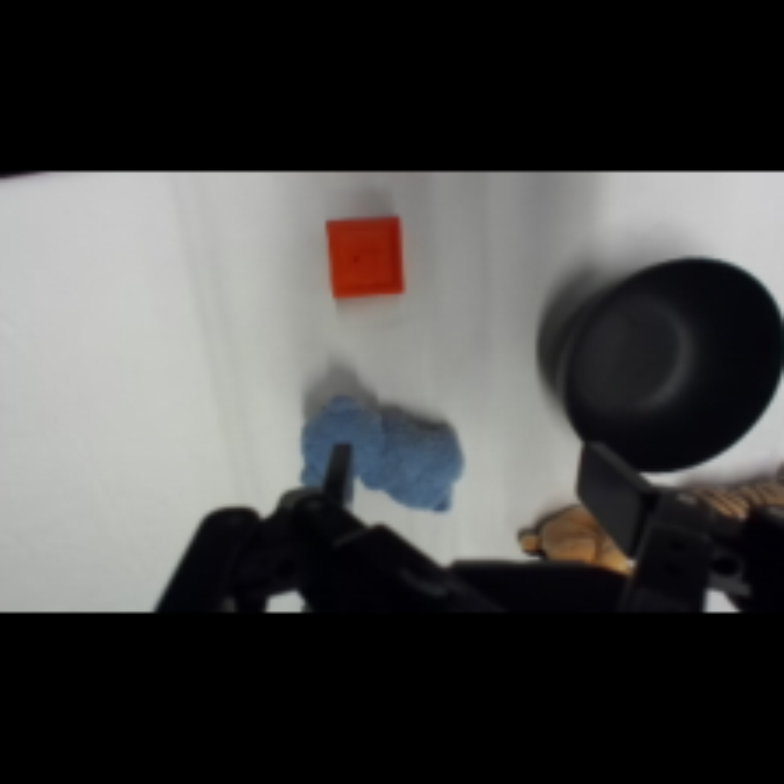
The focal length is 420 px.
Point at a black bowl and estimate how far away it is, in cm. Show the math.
Position in the image: (673, 365)
Edge pixels: (631, 278), (719, 453)
Size in the image = √((719 - 631)² + (453 - 278)²) = 196 px
Real size ≈ 16.5 cm
Distance = focal length · real size / size in the image = 420 · 16.5 / 196 = 35.4 cm
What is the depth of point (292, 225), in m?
0.358
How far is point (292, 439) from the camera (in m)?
0.411
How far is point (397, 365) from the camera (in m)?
0.393
